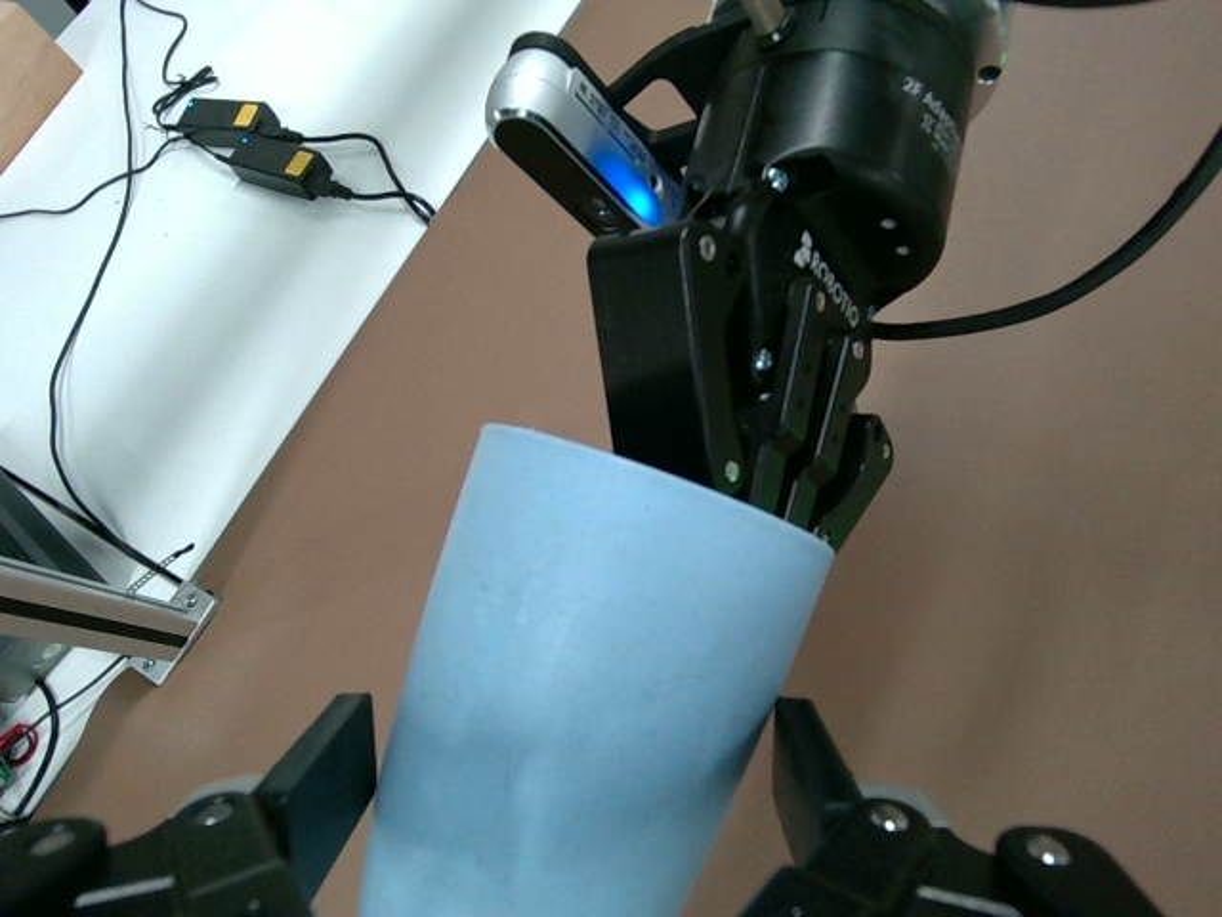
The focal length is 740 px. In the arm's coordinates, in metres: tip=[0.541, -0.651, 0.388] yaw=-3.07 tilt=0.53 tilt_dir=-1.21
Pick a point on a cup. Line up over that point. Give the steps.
Cup: at (573, 671)
Spot straight below the gripper: (570, 746)
Gap right in the picture ~ 0.012 m
Gap up in the picture ~ 0.010 m
Picture right, in the arm's axes = (cos(yaw), sin(yaw)) = (cos(-3.07), sin(-3.07)) = (-0.997, -0.072)
Picture up, in the arm's axes = (-sin(yaw), cos(yaw)) = (0.072, -0.997)
Move = gap right * picture right + gap up * picture up = 0.012 * (-0.997, -0.072) + 0.010 * (0.072, -0.997) = (-0.011, -0.011) m
Goal = tip + move = (0.541, -0.651) + (-0.011, -0.011) = (0.530, -0.662) m
Length of the move = sqrt((-0.011)**2 + (-0.011)**2) = 0.016 m
Lined up before moving (within 0.02 m)? 0.016 < 0.02, so yes
